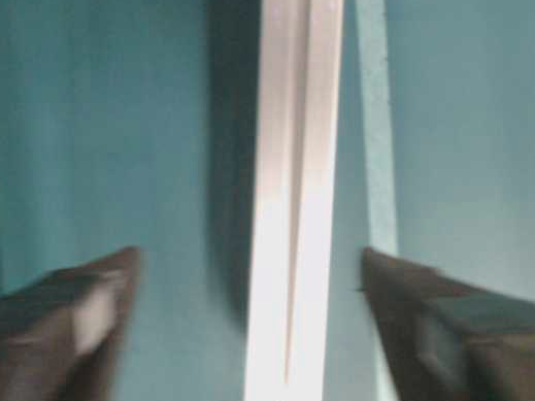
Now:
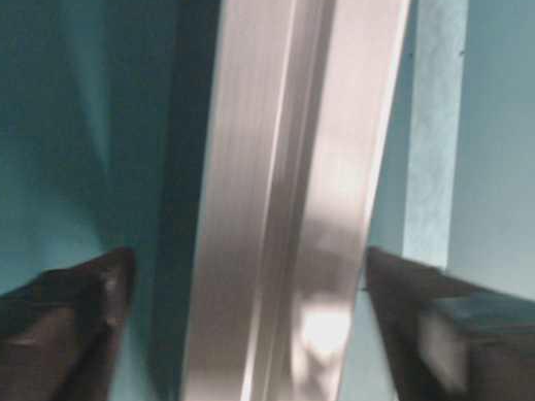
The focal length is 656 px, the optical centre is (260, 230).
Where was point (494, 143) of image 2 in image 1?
[415, 152]
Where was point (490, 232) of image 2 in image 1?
[419, 202]
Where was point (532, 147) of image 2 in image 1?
[437, 153]
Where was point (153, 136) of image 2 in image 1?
[228, 160]
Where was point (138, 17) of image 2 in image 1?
[218, 98]
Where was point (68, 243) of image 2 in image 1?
[183, 223]
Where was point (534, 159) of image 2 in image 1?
[439, 159]
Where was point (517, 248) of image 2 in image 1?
[436, 210]
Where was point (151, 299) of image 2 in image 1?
[230, 253]
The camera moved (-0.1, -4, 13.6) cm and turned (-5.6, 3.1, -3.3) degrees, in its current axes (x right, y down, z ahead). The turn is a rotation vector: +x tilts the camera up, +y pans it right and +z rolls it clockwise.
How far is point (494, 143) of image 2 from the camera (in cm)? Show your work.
Match in image 1: (415, 152)
Lens distortion: small
With the camera's turn undone = (415, 152) rotated by (5.6, -3.1, 3.3) degrees = (386, 95)
Parallax in x = 386 - 494 = -108 px
Pixels from centre = 386 - 260 = 126 px
Depth = (focal length · move right - pixels from centre · move ahead) / parallax = (656 · (-0.1) - 126 · 13.6) / (-108) = (-65.6 - 1713.6) / (-108) = -1779.2 / (-108) = 16.5 cm
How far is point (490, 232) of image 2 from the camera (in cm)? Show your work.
Match in image 1: (419, 202)
Lens distortion: small
With the camera's turn undone = (419, 202) rotated by (5.6, -3.1, 3.3) degrees = (386, 146)
Parallax in x = 386 - 490 = -104 px
Pixels from centre = 386 - 260 = 126 px
Depth = (focal length · move right - pixels from centre · move ahead) / parallax = (656 · (-0.1) - 126 · 13.6) / (-104) = (-65.6 - 1713.6) / (-104) = -1779.2 / (-104) = 17.1 cm
